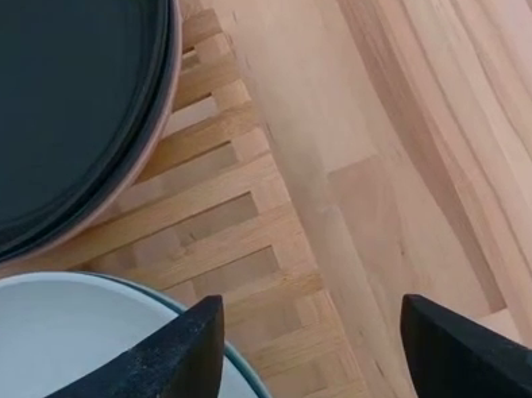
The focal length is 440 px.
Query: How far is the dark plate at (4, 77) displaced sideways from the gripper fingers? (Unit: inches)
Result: left: 5.5 inches
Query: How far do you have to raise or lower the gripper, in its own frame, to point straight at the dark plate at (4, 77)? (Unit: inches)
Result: up: 2.1 inches
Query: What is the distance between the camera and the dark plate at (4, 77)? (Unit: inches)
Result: 8.1 inches
